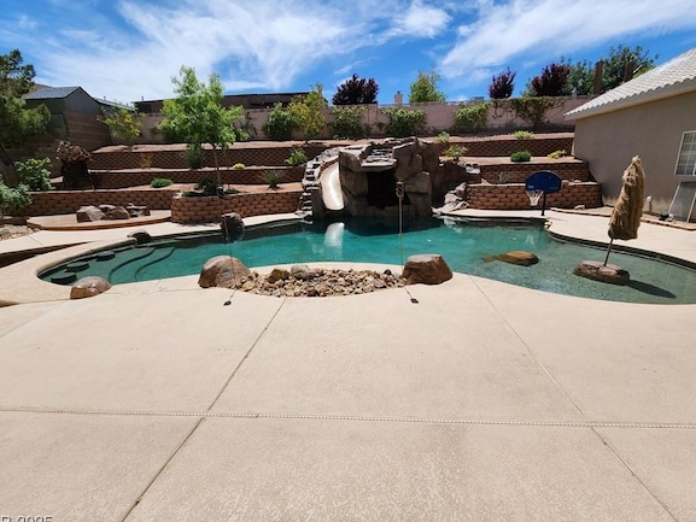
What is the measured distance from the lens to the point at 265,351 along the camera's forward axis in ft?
10.4

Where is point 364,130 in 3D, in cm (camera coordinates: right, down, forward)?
(126, -942, 2216)

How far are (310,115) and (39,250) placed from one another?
1571 cm

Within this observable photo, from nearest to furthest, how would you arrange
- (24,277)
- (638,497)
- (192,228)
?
(638,497) < (24,277) < (192,228)

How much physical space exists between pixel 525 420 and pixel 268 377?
201cm

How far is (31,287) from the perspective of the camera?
563 cm

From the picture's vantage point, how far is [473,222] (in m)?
11.6

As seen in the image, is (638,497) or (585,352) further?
(585,352)

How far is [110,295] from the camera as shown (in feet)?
16.5

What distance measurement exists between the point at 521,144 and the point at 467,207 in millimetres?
8326

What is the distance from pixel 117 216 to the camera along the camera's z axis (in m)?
12.2

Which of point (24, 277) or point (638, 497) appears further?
point (24, 277)

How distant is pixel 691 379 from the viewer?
2.49m

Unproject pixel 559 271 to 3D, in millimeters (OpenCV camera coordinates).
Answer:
(4450, 213, 6410)

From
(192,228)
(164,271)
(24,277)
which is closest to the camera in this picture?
(24,277)

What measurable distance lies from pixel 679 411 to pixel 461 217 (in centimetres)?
1034

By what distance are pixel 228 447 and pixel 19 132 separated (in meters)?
23.9

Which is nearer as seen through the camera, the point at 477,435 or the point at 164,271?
the point at 477,435

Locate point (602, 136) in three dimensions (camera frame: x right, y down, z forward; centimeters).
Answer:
(1083, -530, 1264)

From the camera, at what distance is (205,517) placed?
1678 millimetres

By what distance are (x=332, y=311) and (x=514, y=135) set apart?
20.2 metres

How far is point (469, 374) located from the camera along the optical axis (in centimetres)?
268

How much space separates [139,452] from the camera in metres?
2.10
